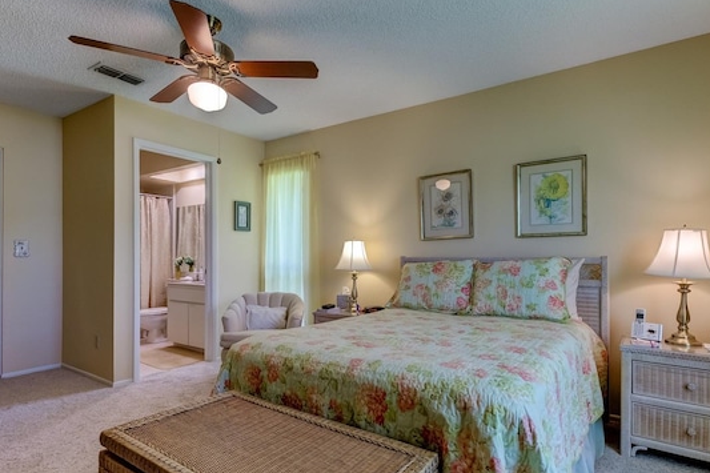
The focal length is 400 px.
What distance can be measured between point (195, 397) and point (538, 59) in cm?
374

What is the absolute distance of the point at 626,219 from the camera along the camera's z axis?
280cm

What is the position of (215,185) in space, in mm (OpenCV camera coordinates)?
(-1548, -554, 4381)

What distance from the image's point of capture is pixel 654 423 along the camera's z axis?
2.25 metres

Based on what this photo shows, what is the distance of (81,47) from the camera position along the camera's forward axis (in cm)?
272

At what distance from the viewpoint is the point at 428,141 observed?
147 inches

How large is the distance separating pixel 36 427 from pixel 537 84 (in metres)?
4.46

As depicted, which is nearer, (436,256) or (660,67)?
(660,67)

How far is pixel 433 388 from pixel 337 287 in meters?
2.93

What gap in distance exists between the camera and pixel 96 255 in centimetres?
372

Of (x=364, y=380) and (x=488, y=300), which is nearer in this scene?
(x=364, y=380)

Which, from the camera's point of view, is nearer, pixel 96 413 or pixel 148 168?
pixel 96 413

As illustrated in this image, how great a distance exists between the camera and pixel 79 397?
3.21 metres

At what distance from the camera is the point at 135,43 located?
267 cm

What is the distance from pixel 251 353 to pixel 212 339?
8.72 ft

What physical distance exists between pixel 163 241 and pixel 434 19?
544 cm

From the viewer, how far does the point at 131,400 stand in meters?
3.16

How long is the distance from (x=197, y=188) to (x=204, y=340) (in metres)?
2.68

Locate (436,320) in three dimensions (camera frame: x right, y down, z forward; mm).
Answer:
(544, 566, 2636)

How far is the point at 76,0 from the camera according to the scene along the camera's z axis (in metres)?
2.25

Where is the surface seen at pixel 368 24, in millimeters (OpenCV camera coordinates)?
(81, -1294, 2474)

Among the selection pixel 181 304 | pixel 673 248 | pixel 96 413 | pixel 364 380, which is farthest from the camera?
pixel 181 304

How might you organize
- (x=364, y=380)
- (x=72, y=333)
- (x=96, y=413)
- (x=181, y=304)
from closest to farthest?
(x=364, y=380), (x=96, y=413), (x=72, y=333), (x=181, y=304)
